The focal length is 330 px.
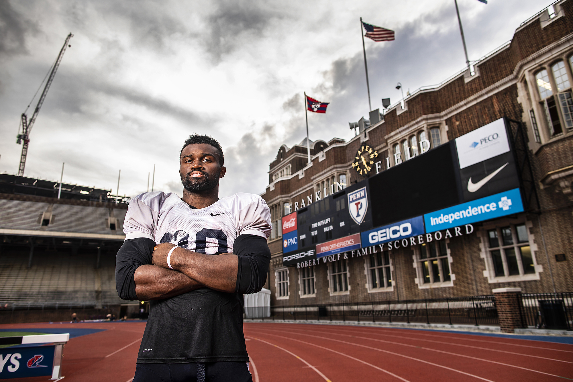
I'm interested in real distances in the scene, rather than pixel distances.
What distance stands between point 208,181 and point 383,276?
20.4 metres

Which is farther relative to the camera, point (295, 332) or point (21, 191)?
point (21, 191)

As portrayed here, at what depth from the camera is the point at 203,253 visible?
1.84 meters

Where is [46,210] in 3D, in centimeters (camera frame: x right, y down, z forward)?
(-3015, 241, 4203)

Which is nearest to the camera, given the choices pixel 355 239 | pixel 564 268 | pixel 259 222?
pixel 259 222

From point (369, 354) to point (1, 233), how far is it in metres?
41.2

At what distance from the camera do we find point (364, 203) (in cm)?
1978

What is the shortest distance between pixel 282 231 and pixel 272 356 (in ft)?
62.5

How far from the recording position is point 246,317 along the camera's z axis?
1200 inches

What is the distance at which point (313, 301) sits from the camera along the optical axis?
26250mm

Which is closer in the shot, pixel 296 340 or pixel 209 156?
pixel 209 156

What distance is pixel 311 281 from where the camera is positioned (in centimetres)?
2708

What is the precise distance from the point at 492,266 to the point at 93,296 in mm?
37804

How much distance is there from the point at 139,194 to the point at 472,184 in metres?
14.7

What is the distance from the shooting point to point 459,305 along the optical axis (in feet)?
50.9

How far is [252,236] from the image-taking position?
1935 millimetres

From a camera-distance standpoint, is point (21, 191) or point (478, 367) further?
point (21, 191)

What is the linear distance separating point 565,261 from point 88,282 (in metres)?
42.0

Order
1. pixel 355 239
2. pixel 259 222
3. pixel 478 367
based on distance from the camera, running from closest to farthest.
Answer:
pixel 259 222
pixel 478 367
pixel 355 239

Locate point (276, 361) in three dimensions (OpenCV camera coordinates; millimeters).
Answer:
(-252, 4477, 8797)

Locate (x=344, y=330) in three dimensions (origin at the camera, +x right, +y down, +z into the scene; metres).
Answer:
(2.79, 6.72, 16.09)

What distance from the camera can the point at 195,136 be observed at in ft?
7.60

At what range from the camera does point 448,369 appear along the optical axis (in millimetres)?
7020
